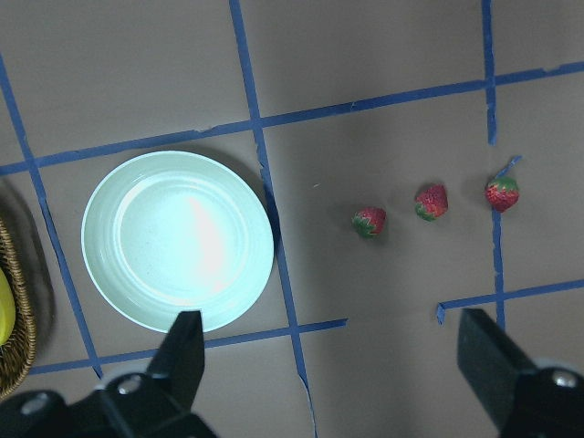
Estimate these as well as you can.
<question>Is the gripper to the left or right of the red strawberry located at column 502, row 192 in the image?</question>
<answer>Left.</answer>
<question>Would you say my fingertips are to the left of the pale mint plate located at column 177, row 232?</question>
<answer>No.</answer>
